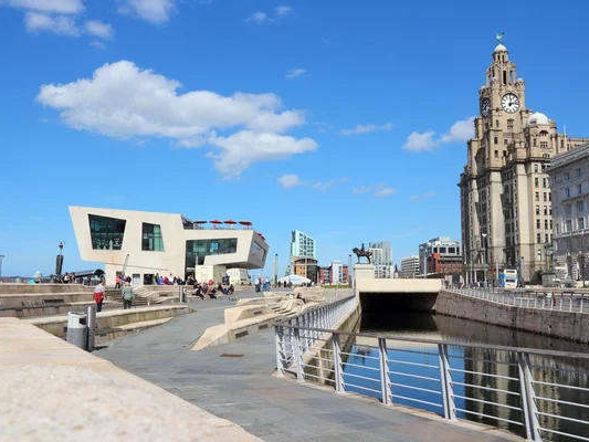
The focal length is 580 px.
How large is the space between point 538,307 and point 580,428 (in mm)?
25930

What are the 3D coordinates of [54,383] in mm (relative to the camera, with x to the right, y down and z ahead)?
(-1209, 822, 2979)

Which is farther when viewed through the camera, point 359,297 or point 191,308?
point 359,297

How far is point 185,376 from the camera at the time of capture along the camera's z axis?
11.6 m

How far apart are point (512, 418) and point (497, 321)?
31524 millimetres

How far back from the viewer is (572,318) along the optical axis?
114 ft

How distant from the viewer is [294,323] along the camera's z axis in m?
15.1

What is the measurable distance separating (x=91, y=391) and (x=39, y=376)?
22.0 inches

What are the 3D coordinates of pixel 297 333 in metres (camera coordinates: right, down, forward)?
(0.07, 2.37, 12.35)

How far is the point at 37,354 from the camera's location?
7367 millimetres

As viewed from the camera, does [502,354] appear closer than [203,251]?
Yes

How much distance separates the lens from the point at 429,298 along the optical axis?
71190 millimetres

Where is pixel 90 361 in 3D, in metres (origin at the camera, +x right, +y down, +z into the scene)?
(-1.98, 1.36, 5.71)

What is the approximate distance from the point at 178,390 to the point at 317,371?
24.0 feet

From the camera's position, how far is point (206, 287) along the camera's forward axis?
52044 millimetres

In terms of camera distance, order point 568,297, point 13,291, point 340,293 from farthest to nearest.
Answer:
point 340,293, point 568,297, point 13,291

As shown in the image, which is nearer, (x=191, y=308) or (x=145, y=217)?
(x=191, y=308)

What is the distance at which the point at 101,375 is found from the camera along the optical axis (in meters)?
3.67

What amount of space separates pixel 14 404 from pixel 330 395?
791 cm

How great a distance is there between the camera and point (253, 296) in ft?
170

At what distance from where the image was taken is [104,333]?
1783cm

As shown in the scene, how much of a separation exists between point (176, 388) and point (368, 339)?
106 feet

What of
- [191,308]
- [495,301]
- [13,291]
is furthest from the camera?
[495,301]
